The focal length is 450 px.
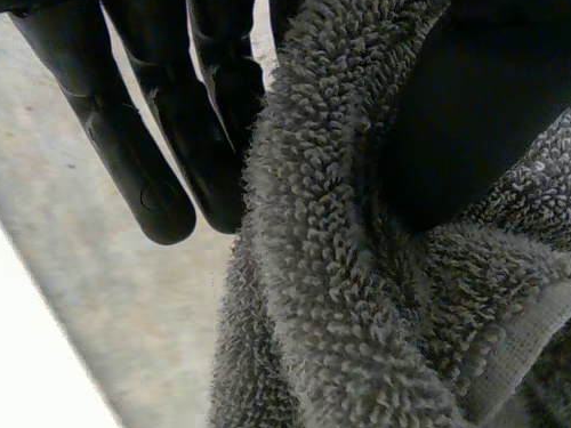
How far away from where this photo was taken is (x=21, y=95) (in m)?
0.618

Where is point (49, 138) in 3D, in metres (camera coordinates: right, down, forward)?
(-0.328, -0.105, 0.628)

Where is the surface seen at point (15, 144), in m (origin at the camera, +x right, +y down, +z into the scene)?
(-0.374, -0.096, 0.624)

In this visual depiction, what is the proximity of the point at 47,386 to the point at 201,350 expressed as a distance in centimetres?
21.1

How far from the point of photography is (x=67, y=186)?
637 millimetres

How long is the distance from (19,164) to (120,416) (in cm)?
39.9

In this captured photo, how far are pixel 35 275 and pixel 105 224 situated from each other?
12.5 cm

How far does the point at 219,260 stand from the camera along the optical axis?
2.189ft

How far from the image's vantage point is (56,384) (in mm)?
584

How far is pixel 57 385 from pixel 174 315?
0.177 m

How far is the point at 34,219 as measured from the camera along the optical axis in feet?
2.092

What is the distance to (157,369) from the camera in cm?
67.4

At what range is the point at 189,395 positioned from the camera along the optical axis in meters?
0.682

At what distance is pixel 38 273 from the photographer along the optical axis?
2.105 ft
